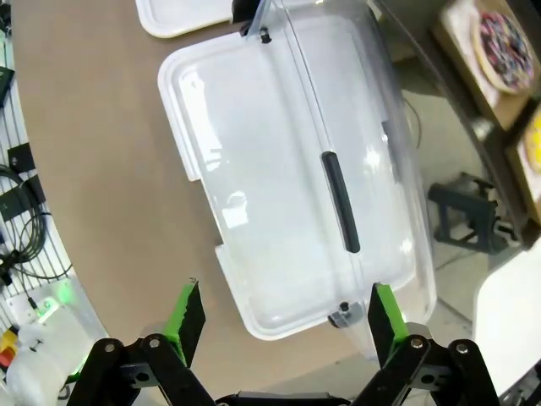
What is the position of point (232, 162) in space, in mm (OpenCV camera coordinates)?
(-56, -67, 431)

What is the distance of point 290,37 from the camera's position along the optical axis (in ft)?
1.33

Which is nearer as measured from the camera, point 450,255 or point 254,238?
point 254,238

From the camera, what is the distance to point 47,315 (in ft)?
1.66

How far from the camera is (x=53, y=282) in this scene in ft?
1.84

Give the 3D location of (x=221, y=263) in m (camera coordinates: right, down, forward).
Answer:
(-0.073, 0.078, 0.441)

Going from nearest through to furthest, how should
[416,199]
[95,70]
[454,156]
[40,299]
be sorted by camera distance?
[95,70], [416,199], [40,299], [454,156]

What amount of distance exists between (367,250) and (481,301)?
0.39 m

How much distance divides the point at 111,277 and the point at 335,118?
428 mm

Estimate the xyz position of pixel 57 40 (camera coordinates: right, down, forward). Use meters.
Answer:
(-0.341, -0.271, 0.350)

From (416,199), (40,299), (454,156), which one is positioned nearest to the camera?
(416,199)

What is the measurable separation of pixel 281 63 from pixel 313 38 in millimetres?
66

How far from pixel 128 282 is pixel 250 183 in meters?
0.25

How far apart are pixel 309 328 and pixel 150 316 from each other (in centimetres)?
27.3

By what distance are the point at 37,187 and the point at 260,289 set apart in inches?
19.77

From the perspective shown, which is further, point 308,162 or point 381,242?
point 381,242

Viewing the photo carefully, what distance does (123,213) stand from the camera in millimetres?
424

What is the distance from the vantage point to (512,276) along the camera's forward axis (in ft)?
1.96

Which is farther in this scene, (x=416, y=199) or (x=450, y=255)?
(x=450, y=255)

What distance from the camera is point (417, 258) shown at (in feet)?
1.65

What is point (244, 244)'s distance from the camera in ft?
1.50

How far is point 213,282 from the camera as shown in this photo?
0.47 metres

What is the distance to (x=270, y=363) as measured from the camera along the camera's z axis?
0.51 meters
